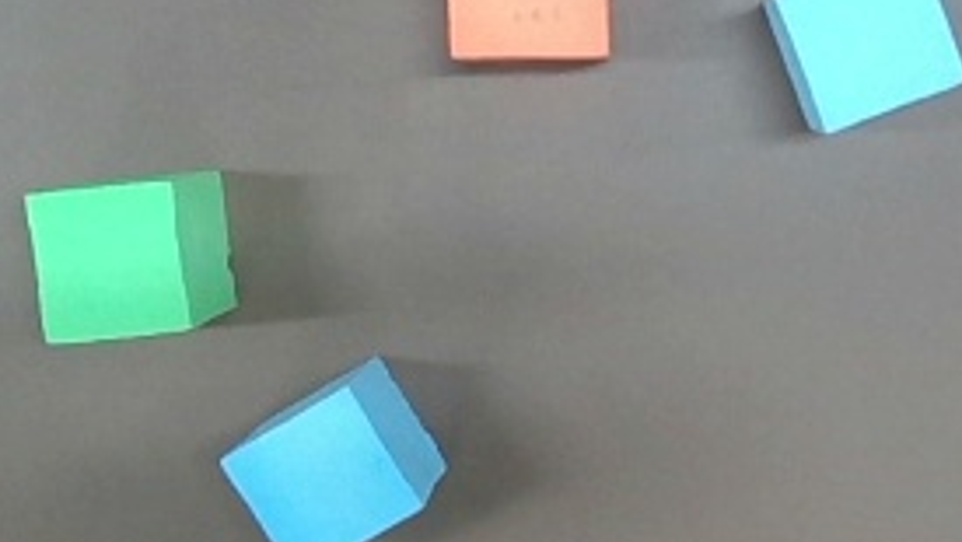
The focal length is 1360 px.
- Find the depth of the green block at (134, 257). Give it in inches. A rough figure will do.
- 21 in
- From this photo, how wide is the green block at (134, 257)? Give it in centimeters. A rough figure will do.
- 7 cm
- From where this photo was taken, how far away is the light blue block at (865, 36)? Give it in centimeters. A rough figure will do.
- 52 cm
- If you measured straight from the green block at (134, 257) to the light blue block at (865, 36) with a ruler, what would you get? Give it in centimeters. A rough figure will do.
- 30 cm
